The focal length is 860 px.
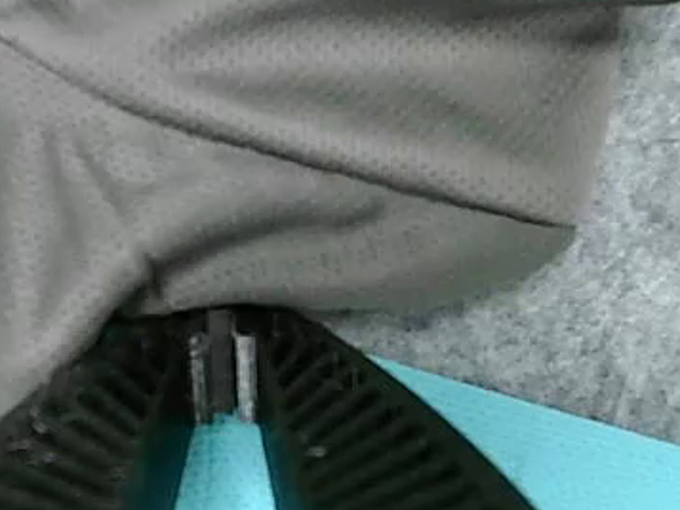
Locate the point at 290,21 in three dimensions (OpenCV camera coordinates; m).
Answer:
(-0.007, -0.035, 0.127)

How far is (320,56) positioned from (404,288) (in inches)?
1.62

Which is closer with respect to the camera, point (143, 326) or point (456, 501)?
point (456, 501)

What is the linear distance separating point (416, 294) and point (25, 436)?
65 millimetres

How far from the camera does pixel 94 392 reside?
4.91 inches

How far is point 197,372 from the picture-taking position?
0.460 ft

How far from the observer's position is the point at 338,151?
0.134 metres

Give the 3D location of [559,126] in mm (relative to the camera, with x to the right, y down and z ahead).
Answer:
(35, -21, 143)

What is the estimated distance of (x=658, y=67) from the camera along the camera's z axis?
4.93 inches

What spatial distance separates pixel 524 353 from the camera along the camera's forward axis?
13.4 centimetres

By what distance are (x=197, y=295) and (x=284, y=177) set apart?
0.025 metres

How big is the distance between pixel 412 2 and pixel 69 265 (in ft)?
0.220

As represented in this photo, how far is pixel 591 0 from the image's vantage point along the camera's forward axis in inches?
5.25

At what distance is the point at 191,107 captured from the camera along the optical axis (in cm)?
13.0

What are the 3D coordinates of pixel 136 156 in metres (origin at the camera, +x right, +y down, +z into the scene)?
(-0.032, -0.015, 0.133)

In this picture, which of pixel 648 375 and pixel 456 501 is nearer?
pixel 456 501

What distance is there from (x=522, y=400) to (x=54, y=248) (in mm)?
77

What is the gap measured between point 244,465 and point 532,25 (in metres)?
0.085

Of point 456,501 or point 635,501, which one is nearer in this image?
point 456,501

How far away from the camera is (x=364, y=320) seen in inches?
5.88

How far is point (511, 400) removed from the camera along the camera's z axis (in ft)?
0.458
